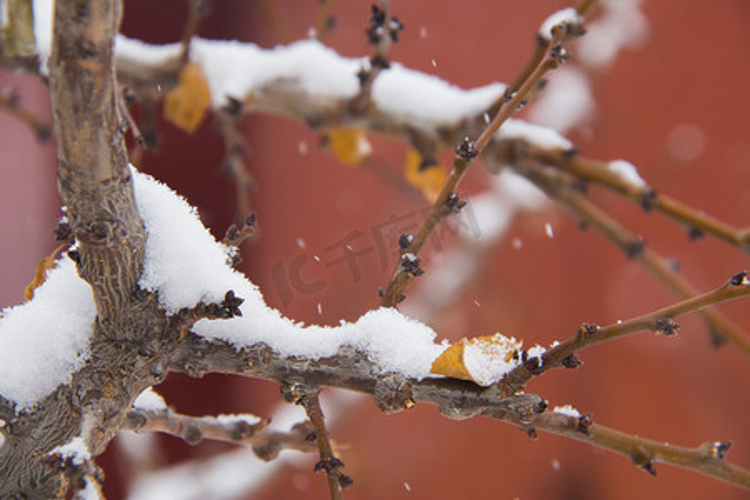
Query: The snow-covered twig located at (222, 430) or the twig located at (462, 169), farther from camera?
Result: The snow-covered twig.
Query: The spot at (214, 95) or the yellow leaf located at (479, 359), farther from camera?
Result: The spot at (214, 95).
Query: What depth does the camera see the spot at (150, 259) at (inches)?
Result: Around 15.3 in.
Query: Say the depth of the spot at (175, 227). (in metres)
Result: Around 0.393 m.
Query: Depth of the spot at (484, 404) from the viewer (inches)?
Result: Around 15.3 in.
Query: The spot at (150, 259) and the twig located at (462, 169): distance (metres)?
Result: Around 0.118 m.
